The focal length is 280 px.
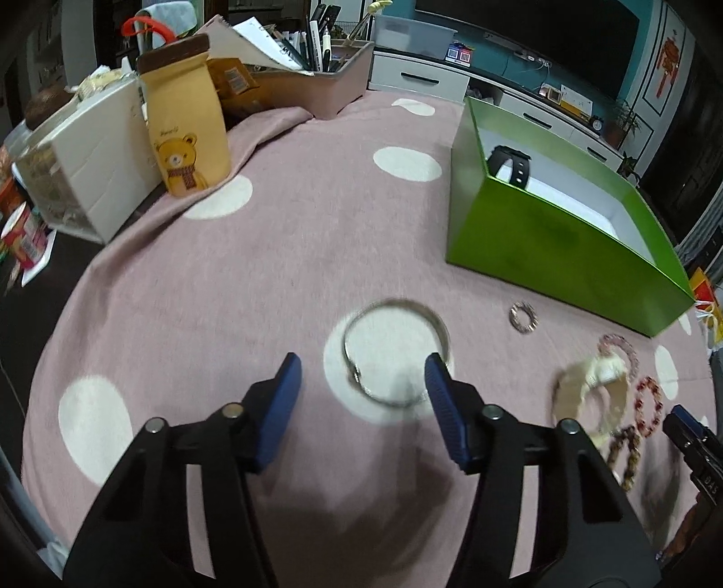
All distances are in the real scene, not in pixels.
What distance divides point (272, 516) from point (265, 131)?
319 mm

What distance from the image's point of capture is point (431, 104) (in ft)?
1.315

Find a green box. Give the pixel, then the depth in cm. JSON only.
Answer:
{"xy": [556, 244], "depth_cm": 14.5}

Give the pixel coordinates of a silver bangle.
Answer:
(396, 353)

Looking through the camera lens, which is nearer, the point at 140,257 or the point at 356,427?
the point at 356,427

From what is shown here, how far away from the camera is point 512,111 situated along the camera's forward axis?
1.349m

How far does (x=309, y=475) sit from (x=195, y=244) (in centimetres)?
16.6

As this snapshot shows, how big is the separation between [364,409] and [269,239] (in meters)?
0.126

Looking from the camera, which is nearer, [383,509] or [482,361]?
[383,509]

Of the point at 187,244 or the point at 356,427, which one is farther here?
the point at 187,244

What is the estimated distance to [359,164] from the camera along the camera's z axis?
25.1 centimetres

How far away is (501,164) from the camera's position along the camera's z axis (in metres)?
0.194

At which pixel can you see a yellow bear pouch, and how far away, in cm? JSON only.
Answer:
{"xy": [185, 122], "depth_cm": 15.5}

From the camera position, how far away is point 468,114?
20.9cm

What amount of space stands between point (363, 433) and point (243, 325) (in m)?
0.087

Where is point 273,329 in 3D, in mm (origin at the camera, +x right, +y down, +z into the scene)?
(-49, 24, 147)

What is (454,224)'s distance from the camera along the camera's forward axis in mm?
187

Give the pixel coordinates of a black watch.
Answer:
[511,163]

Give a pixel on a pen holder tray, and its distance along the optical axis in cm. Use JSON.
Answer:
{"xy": [316, 86], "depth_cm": 27.4}

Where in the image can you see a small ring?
[523, 318]

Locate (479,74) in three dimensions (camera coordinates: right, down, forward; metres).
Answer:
(0.731, -1.309, 1.227)

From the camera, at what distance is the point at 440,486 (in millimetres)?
107

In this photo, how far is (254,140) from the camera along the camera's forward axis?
0.789ft
